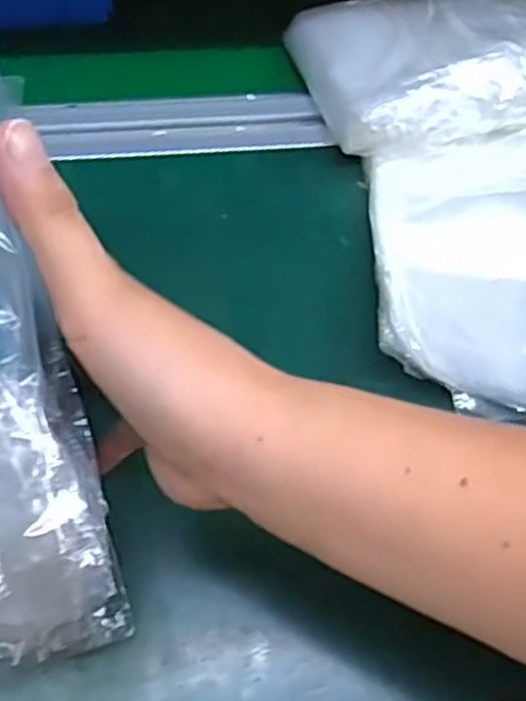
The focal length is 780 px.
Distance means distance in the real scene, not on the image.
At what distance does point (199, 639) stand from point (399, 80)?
11.14 inches

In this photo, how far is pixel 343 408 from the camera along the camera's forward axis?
0.24 metres

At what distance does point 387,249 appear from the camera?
39.2 centimetres

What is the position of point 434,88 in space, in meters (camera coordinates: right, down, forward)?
(0.092, -0.140, 0.409)

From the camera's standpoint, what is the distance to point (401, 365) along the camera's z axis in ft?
1.19

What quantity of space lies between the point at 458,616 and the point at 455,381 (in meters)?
0.14

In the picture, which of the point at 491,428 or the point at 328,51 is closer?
the point at 491,428

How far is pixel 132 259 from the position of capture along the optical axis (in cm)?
40.9

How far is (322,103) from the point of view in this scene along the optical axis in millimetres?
440

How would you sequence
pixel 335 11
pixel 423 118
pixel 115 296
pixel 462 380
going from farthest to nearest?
pixel 335 11, pixel 423 118, pixel 462 380, pixel 115 296

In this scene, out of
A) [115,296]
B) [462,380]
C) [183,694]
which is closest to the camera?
[115,296]

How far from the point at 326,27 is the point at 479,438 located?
1.001ft

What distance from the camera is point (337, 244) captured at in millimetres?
417

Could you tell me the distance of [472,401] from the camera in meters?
0.37

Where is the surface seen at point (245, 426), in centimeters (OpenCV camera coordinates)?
(-0.5, 2.2, 23.0)

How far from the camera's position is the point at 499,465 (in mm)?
235

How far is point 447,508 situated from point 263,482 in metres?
0.06

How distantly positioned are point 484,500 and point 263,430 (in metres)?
0.07

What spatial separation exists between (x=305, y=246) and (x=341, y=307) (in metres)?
0.05

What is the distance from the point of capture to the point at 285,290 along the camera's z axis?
1.326ft

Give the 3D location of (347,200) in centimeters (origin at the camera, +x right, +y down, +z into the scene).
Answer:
(4.7, -8.4, 42.8)

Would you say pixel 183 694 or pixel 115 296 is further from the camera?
pixel 183 694

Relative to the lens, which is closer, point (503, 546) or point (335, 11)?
point (503, 546)
